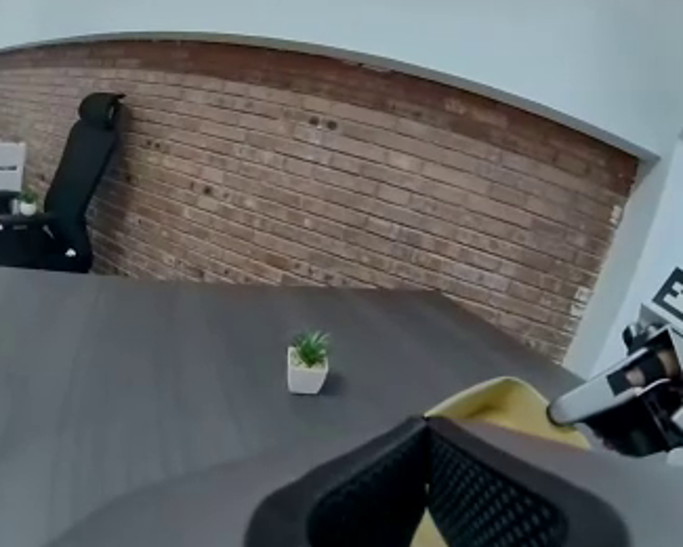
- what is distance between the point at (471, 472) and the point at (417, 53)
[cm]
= 103.2
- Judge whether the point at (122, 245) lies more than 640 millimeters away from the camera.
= Yes
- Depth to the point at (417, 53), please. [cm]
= 80.4
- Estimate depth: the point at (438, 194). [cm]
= 99.8
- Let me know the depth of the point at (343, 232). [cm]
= 112.9
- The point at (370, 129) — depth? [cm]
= 102.5
